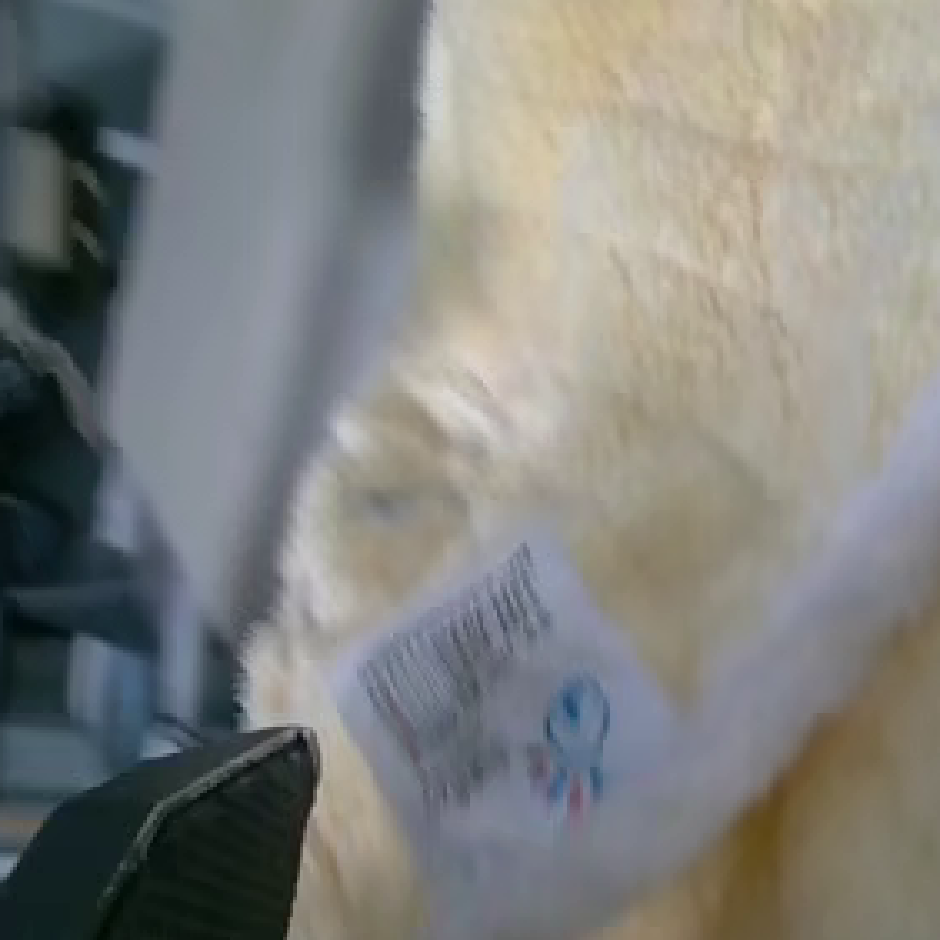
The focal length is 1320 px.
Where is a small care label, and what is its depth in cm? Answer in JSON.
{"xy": [498, 708], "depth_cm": 10.8}
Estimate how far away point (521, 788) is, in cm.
9.7
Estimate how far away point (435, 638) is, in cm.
11.3
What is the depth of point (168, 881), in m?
0.07
